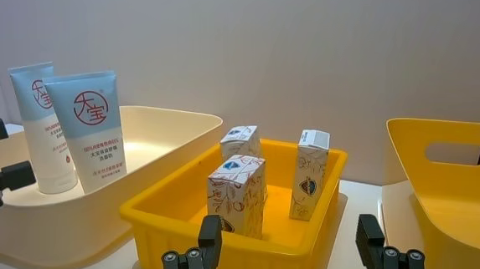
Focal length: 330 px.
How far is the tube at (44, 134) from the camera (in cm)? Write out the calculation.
True span ≈ 17.4 cm
Edge pixels: (30, 66), (57, 192)
Span in pixels = sqrt((57 - 30)^2 + (192 - 66)^2) = 129 px
Distance from the camera = focal length * true span / span in pixels = 330 * 17.4 / 129 = 44.5 cm
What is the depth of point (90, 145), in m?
0.377
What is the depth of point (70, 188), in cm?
47.7
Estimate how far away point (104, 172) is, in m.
0.400
